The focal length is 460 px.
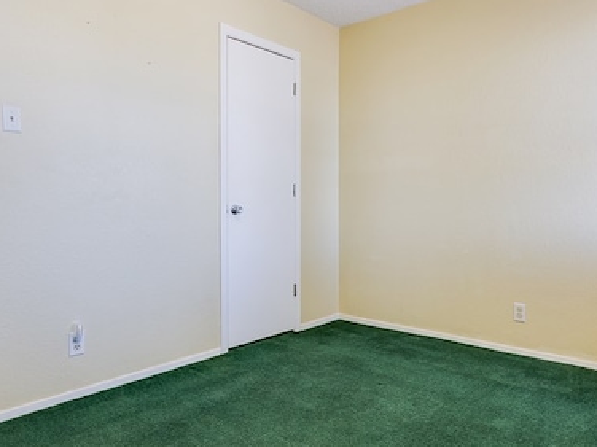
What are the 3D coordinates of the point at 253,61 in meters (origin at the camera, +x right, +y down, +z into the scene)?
(-0.32, -1.19, 3.36)

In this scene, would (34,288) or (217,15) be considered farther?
(217,15)

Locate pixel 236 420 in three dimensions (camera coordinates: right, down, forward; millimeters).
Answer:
(-283, 921, 2207)

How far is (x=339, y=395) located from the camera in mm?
2468

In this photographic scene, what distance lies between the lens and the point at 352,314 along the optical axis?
4070mm

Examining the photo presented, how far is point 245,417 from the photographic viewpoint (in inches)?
88.1

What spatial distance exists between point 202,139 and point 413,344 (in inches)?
81.7

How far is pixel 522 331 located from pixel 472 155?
50.2 inches

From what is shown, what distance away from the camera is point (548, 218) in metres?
2.91

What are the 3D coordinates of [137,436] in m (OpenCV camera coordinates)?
(-0.69, 0.92, 2.08)

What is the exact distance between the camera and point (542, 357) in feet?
9.71

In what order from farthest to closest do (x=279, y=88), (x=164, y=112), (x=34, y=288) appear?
(x=279, y=88), (x=164, y=112), (x=34, y=288)

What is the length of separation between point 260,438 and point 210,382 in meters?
0.74

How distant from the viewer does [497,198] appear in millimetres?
3136

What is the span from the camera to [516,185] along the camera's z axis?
3.04 meters

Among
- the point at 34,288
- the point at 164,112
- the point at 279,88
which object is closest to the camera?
the point at 34,288

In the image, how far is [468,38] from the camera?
3.22 metres

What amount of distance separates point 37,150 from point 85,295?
0.78 m

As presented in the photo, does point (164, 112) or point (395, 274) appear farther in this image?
point (395, 274)

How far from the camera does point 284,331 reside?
3677mm

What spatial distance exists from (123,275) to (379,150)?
2.21 m

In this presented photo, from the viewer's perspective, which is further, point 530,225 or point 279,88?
point 279,88

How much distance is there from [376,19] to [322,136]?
1071 millimetres
